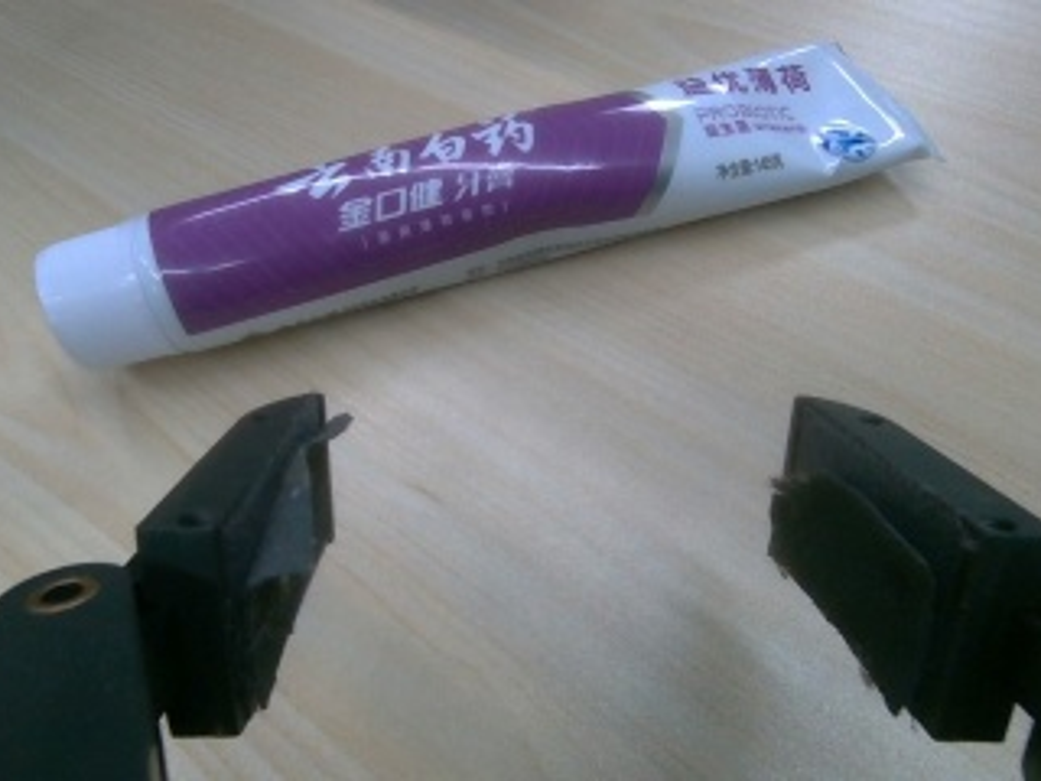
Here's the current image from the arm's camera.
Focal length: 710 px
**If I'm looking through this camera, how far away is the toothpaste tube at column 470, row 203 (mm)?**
143 mm.

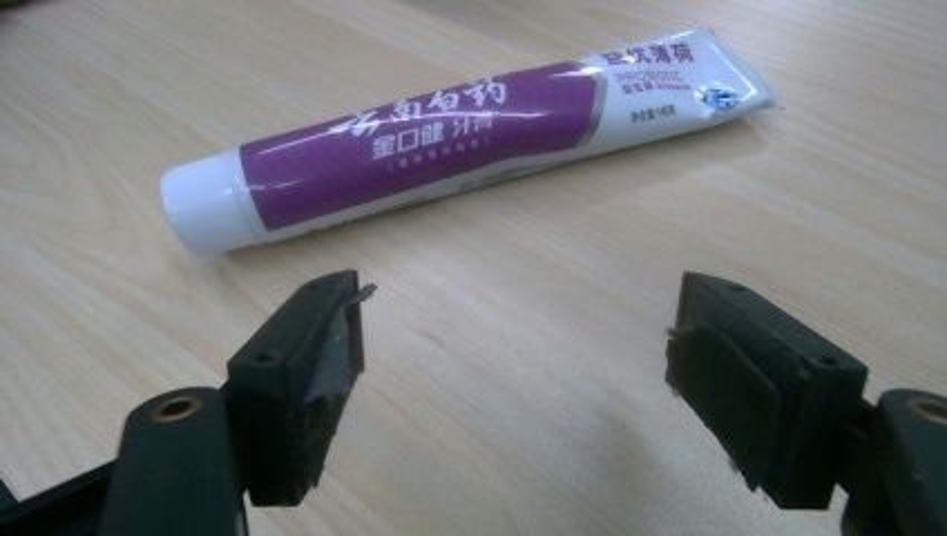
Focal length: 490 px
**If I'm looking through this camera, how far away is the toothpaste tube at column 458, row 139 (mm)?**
143 mm.

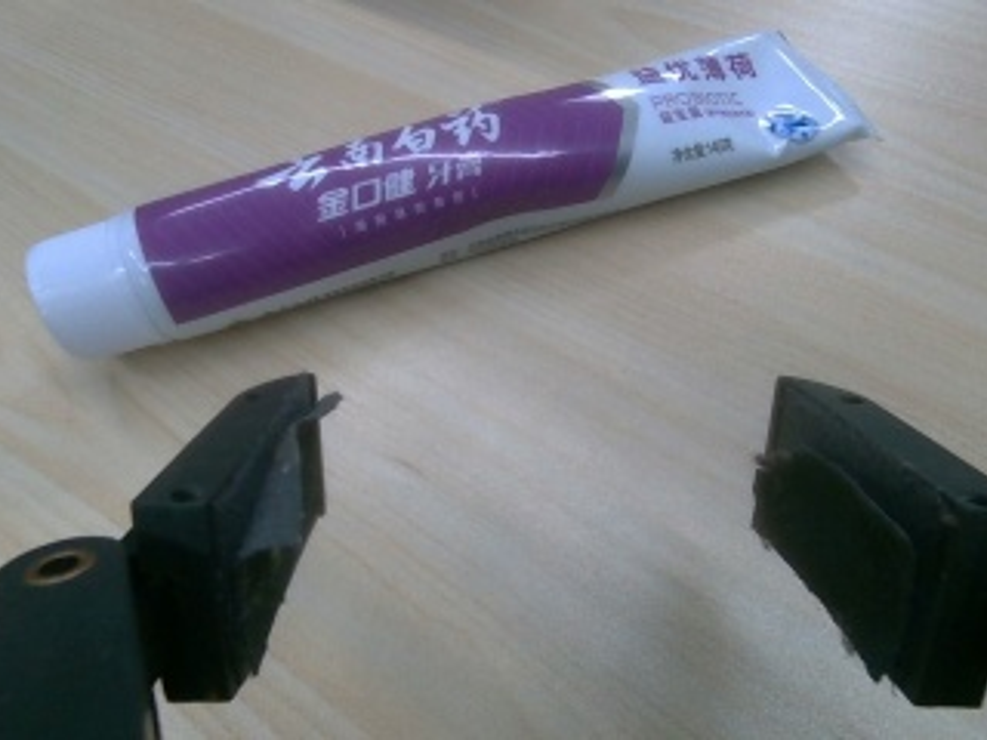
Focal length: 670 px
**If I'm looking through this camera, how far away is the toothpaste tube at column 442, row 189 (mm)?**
144 mm.

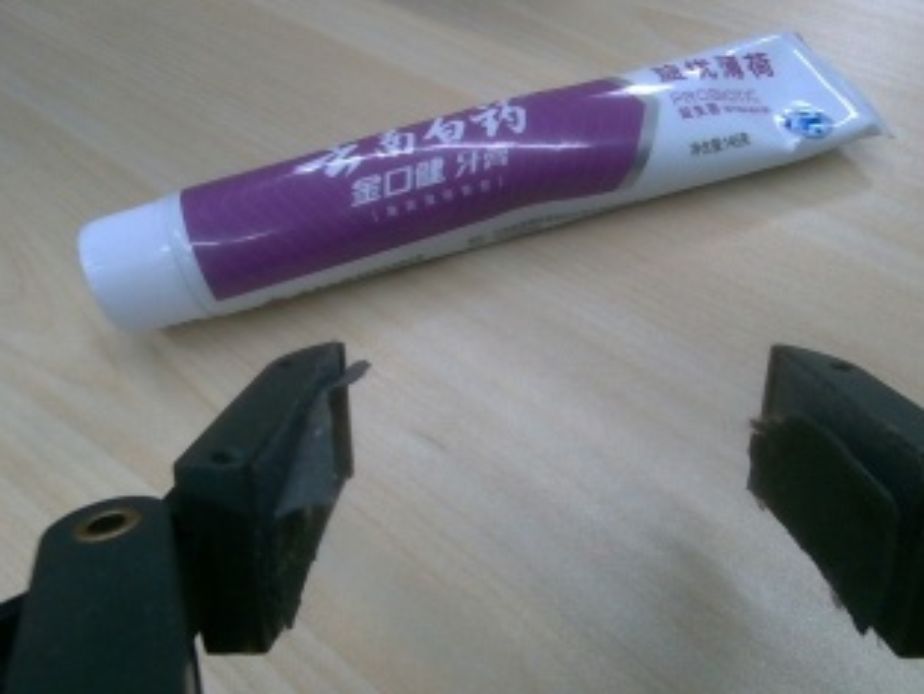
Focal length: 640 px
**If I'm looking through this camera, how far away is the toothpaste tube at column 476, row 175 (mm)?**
145 mm.

